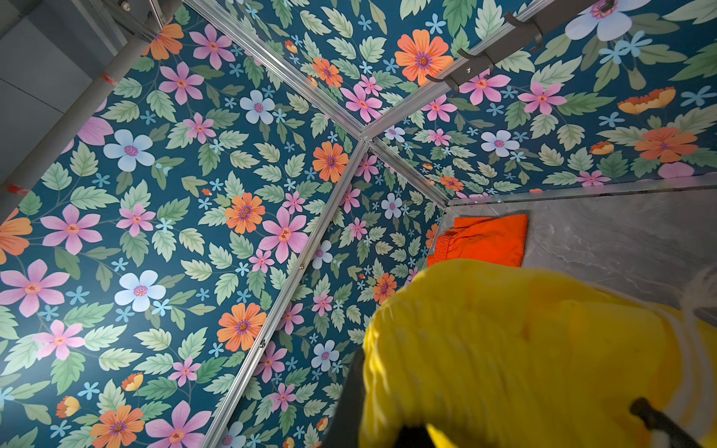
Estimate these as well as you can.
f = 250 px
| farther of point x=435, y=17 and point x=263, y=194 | point x=263, y=194 |
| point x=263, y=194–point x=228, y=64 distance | 332 millimeters |
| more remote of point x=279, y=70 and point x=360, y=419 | point x=279, y=70 |
